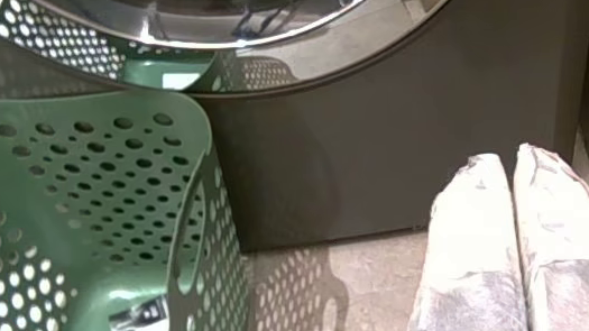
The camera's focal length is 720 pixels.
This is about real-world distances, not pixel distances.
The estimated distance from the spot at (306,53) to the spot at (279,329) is 370 mm.
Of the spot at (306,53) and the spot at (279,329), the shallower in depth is the spot at (306,53).
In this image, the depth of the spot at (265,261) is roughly 969 mm.
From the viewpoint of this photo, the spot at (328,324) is 887 mm away.
